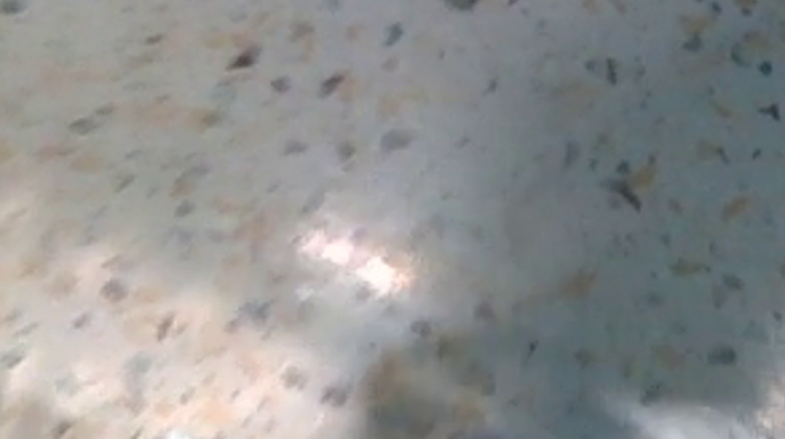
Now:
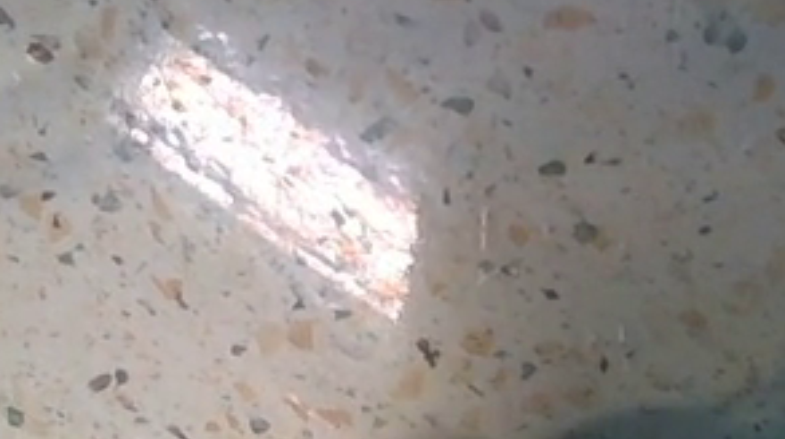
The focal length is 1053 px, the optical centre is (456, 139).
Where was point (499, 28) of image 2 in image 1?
[742, 286]
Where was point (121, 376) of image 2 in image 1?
out of view
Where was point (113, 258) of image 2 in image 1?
out of view
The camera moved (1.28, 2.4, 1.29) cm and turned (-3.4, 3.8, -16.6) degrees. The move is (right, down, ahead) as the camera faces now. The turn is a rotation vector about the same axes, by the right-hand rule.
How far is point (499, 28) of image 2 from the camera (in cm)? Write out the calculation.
In image 1: (742, 286)
Lens distortion: small
Without the rotation = (742, 286) rotated by (3.4, -3.8, 16.6) degrees = (624, 286)
Parallax in y = 286 - 28 = 258 px
Pixels from centre = 286 - 139 = 147 px
Depth = (focal length · move down - pixels from centre · move ahead) / parallax = (1053 · 2.4 - 147 · 1.29) / 258 = (2527.2 - 189.63) / 258 = 2337.57 / 258 = 9.1 cm
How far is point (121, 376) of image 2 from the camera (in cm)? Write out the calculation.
In image 1: out of view, so can't triangulate
Estimated depth ≈ 11.0 cm
